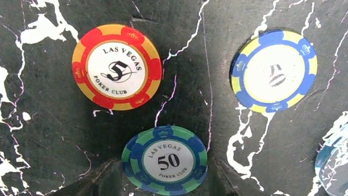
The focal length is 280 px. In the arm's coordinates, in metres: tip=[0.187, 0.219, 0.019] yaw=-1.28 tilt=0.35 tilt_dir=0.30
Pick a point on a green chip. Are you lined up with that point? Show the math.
Green chip: at (164, 160)
Spot straight below the gripper: (163, 164)
Offset right in the picture ≈ 0.001 m
Offset up in the picture ≈ 0.003 m
Picture right, in the arm's axes = (cos(yaw), sin(yaw)) = (cos(-1.28), sin(-1.28)) = (0.287, -0.958)
Picture up, in the arm's axes = (-sin(yaw), cos(yaw)) = (0.958, 0.287)
Move = offset right × picture right + offset up × picture up = 0.001 × (0.287, -0.958) + 0.003 × (0.958, 0.287) = (0.003, 0.000) m
Goal = tip + move = (0.187, 0.219) + (0.003, 0.000) = (0.190, 0.219) m
Length of the move = √(0.003² + 0.000²) = 0.003 m
Lined up (within 0.02 m)? 0.003 < 0.02, so yes
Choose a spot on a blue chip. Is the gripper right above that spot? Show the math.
Blue chip: at (273, 70)
Spot straight below the gripper: (163, 164)
Offset right in the picture ≈ 0.052 m
Offset up in the picture ≈ 0.050 m
Picture right, in the arm's axes = (cos(yaw), sin(yaw)) = (cos(-1.28), sin(-1.28)) = (0.287, -0.958)
Picture up, in the arm's axes = (-sin(yaw), cos(yaw)) = (0.958, 0.287)
Move = offset right × picture right + offset up × picture up = 0.052 × (0.287, -0.958) + 0.050 × (0.958, 0.287) = (0.063, -0.035) m
Goal = tip + move = (0.187, 0.219) + (0.063, -0.035) = (0.250, 0.184) m
Length of the move = √(0.063² + (-0.035)²) = 0.072 m
Lined up (within 0.02 m)? 0.072 ≥ 0.02, so no
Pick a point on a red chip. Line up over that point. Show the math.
Red chip: at (117, 67)
Spot straight below the gripper: (163, 164)
Offset right in the picture ≈ -0.019 m
Offset up in the picture ≈ 0.052 m
Picture right, in the arm's axes = (cos(yaw), sin(yaw)) = (cos(-1.28), sin(-1.28)) = (0.287, -0.958)
Picture up, in the arm's axes = (-sin(yaw), cos(yaw)) = (0.958, 0.287)
Move = offset right × picture right + offset up × picture up = -0.019 × (0.287, -0.958) + 0.052 × (0.958, 0.287) = (0.044, 0.033) m
Goal = tip + move = (0.187, 0.219) + (0.044, 0.033) = (0.231, 0.252) m
Length of the move = √(0.044² + 0.033²) = 0.055 m
Lined up to begin with (within 0.02 m)? 0.055 ≥ 0.02, so no
